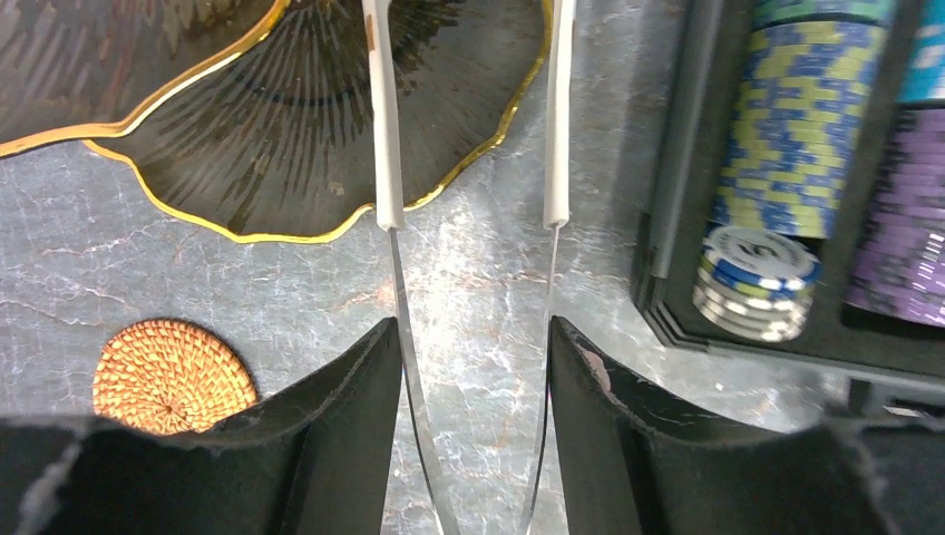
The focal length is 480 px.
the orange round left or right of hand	Left.
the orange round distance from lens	27.5 centimeters.
